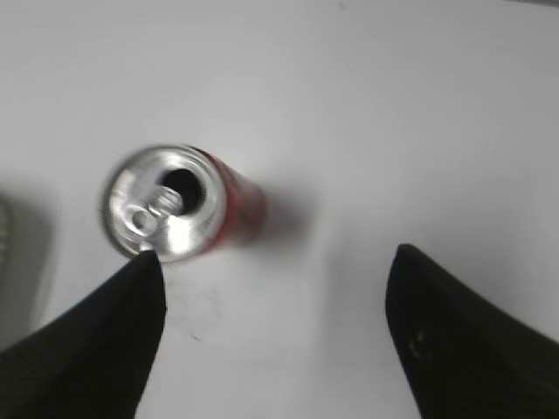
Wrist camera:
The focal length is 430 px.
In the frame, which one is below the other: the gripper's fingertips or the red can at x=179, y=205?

the gripper's fingertips

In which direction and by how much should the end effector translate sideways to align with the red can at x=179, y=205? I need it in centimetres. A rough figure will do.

4 to the left

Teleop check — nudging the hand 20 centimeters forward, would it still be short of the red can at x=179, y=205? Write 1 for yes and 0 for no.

0

